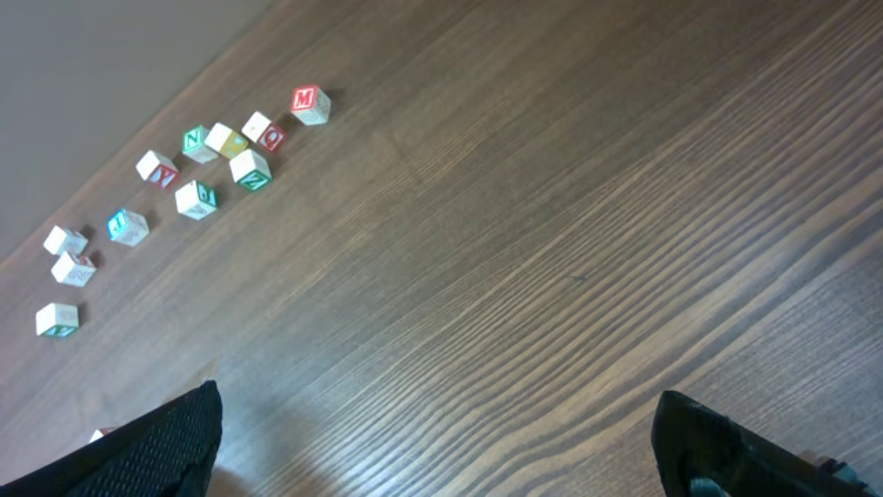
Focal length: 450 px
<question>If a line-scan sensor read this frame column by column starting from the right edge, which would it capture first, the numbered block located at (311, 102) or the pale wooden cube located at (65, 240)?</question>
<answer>the numbered block</answer>
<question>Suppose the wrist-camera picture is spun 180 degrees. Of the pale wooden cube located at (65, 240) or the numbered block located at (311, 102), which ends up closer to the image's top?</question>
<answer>the pale wooden cube</answer>
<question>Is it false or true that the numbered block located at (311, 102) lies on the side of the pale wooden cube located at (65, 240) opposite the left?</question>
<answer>true</answer>
